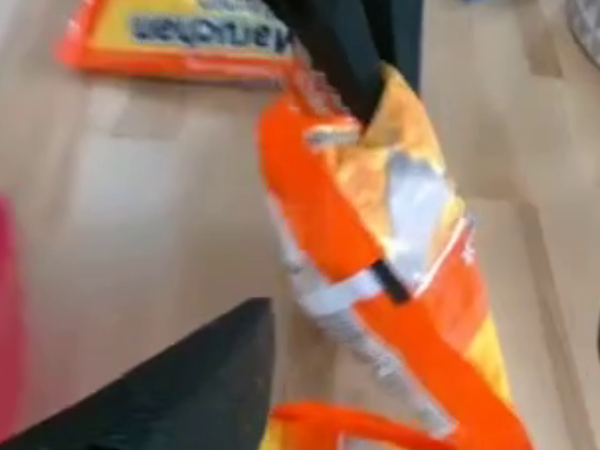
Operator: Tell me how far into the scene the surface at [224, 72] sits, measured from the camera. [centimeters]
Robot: 31.6 cm from the camera.
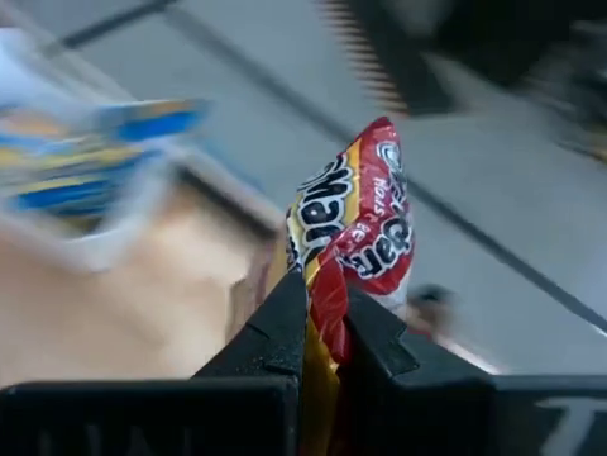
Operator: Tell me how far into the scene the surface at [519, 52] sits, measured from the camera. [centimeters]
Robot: 217.7 cm from the camera.
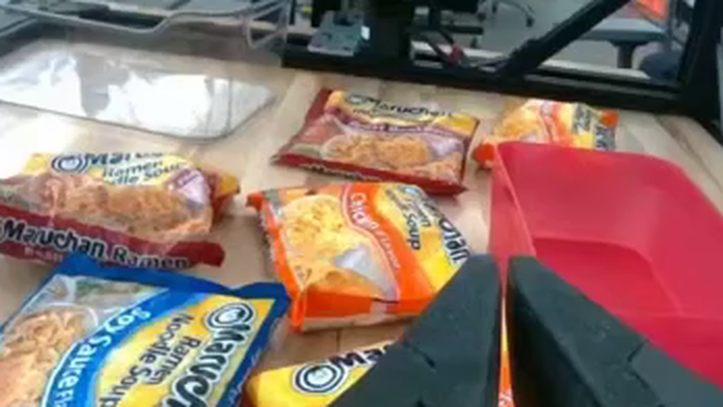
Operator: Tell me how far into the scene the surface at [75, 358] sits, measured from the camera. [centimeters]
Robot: 28.7 cm from the camera.
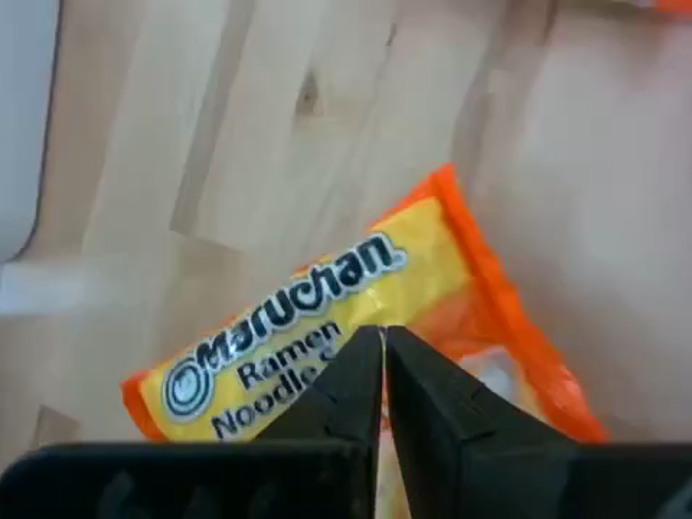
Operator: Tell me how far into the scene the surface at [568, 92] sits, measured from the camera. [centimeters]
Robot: 16.3 cm from the camera.
